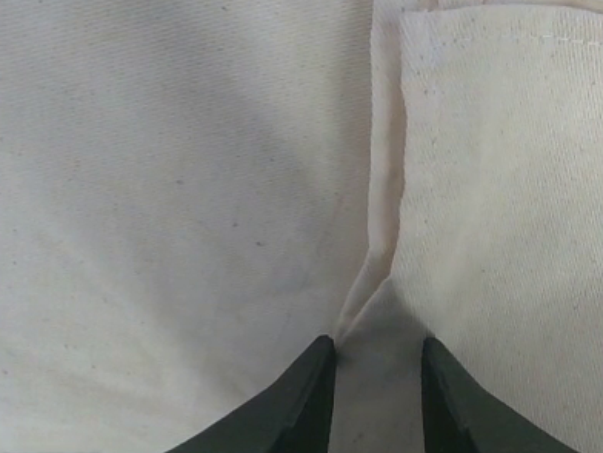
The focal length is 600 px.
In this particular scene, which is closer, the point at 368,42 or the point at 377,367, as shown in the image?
the point at 368,42

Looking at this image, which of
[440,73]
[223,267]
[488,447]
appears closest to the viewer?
[488,447]

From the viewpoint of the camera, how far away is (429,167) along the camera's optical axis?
0.127 m

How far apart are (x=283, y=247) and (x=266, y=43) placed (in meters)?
0.044

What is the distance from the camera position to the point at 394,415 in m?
0.151

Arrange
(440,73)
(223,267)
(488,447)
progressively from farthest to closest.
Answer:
(223,267), (440,73), (488,447)

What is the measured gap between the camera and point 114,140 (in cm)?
13.4

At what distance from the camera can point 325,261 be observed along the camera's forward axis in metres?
0.141

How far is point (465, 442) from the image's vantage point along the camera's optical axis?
0.263 ft

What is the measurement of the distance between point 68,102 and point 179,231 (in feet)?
0.113

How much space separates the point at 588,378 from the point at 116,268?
12.0 cm

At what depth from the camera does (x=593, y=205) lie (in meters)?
0.130

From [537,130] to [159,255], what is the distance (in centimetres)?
8.9

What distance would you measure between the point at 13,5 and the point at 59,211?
4.2 cm

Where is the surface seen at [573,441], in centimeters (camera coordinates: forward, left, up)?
(15.1, -7.3, -5.8)

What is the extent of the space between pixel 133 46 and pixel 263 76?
0.086 feet

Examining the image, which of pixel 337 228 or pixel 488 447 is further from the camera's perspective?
pixel 337 228

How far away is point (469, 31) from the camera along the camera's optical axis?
0.390 ft

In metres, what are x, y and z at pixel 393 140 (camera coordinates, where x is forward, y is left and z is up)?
(0.127, -0.020, 0.018)

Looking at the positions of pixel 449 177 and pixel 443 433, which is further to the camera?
pixel 449 177

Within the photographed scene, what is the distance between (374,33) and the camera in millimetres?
121

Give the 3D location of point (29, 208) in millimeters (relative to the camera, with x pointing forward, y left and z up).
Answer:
(140, 59, 4)

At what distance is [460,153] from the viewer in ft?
0.413
